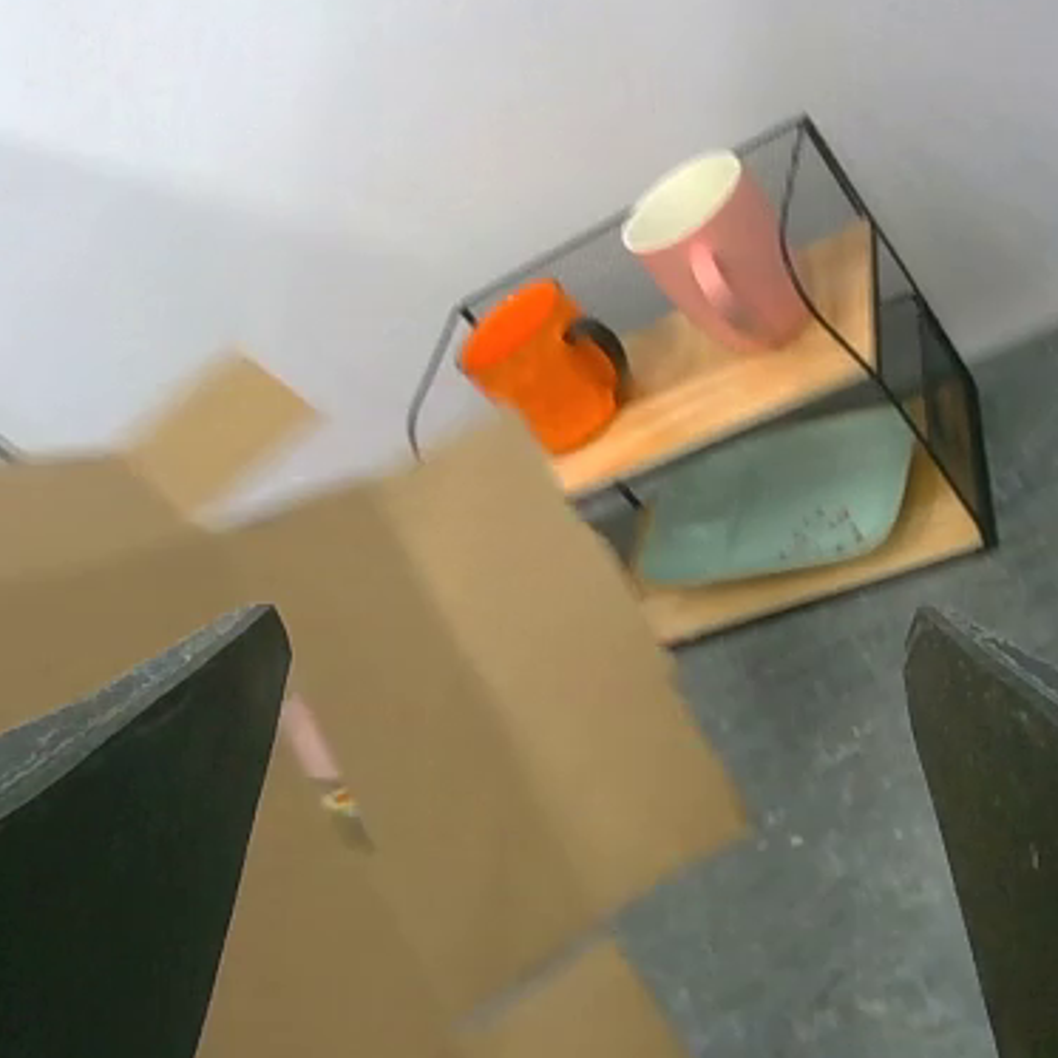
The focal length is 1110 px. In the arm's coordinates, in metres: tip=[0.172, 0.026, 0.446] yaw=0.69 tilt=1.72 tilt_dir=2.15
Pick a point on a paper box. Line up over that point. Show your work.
Paper box: pixel (486, 563)
Where the gripper would land: below the image
Gap right in the image ≈ -0.102 m
Gap up in the image ≈ 0.149 m
Image right, in the arm's axes = (cos(yaw), sin(yaw)) = (cos(0.69), sin(0.69)) = (0.771, 0.637)
Image up, in the arm's axes = (-sin(yaw), cos(yaw)) = (-0.637, 0.771)
Move = gap right * image right + gap up * image up = -0.102 * (0.771, 0.637) + 0.149 * (-0.637, 0.771) = (-0.174, 0.050) m
Target = tip + move = (0.172, 0.026) + (-0.174, 0.050) = (-0.002, 0.076) m
Distance to move = sqrt((-0.174)^2 + 0.050^2) = 0.181 m
Lined up before the move (within 0.02 m)? 0.181 >= 0.02, so no
